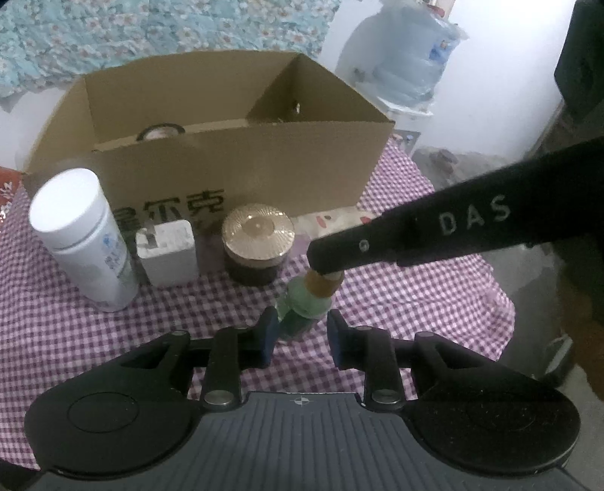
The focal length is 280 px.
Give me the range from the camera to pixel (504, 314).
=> 257 millimetres
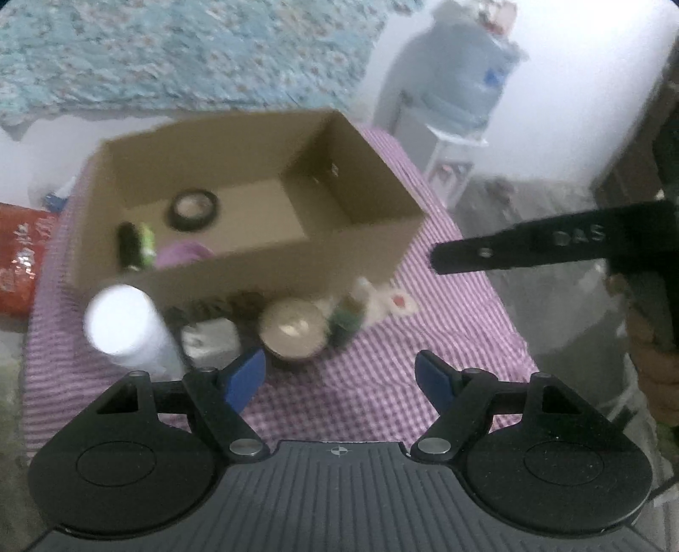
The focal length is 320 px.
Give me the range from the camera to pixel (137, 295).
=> 181 millimetres
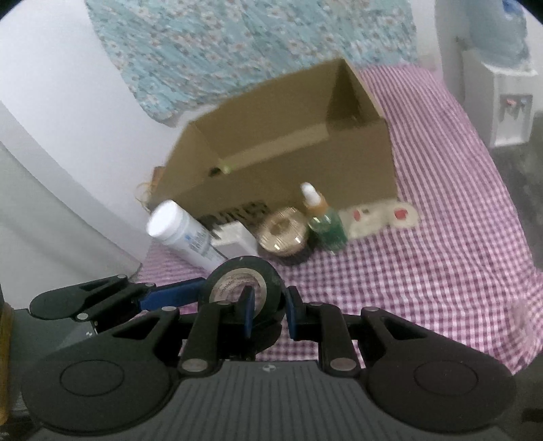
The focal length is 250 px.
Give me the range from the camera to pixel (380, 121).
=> 199 millimetres
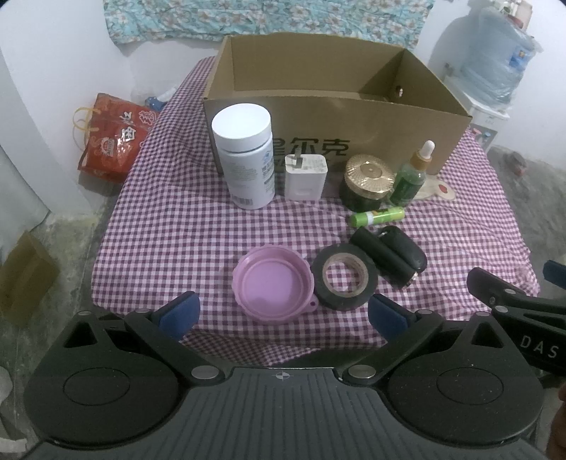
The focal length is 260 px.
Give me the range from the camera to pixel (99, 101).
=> 650 millimetres
